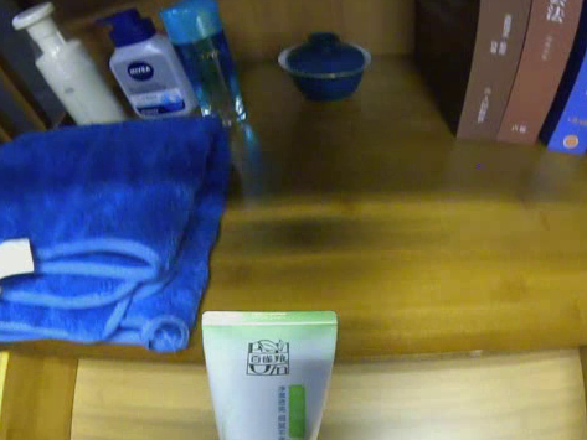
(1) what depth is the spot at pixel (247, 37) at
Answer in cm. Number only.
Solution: 38.6
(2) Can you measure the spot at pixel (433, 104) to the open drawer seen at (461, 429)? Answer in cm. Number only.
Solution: 31.6
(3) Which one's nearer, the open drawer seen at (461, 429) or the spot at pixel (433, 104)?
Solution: open drawer seen at (461, 429)
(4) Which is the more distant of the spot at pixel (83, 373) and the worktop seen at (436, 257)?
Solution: spot at pixel (83, 373)
